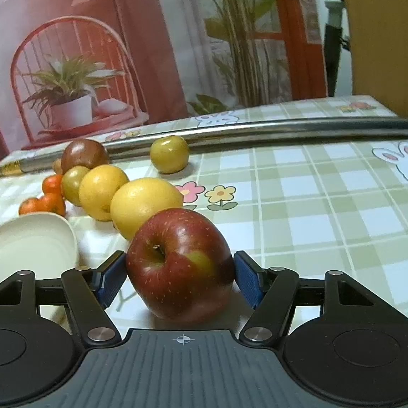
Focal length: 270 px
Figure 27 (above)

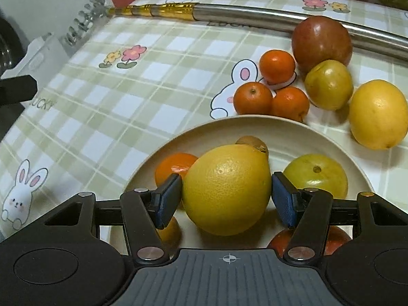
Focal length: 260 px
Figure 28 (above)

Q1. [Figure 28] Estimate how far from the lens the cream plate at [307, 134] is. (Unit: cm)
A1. 19.4 cm.

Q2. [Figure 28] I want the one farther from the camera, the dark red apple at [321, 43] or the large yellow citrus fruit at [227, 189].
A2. The dark red apple.

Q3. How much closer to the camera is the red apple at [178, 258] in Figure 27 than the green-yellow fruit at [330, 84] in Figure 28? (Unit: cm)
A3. 9.6 cm.

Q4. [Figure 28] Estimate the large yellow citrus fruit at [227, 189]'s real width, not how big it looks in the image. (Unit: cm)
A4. 4.6 cm.

